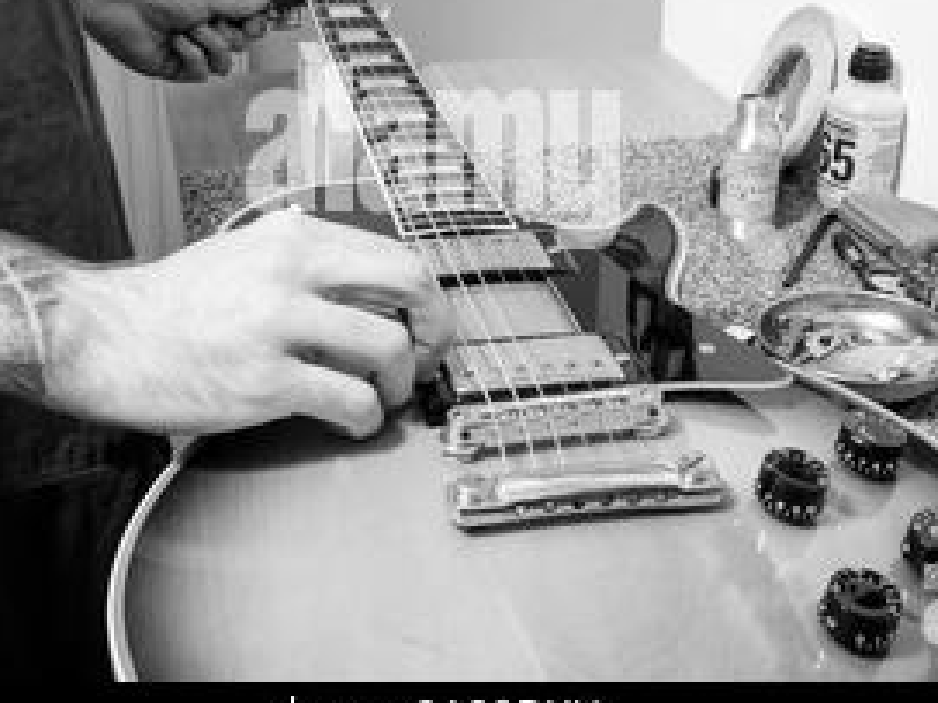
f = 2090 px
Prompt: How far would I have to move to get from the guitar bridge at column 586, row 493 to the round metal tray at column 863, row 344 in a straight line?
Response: 25.1 centimetres.

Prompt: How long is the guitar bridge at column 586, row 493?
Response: 10.1 centimetres.

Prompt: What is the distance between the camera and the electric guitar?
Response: 79.2 centimetres.

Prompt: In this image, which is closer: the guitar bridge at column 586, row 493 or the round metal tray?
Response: The guitar bridge.

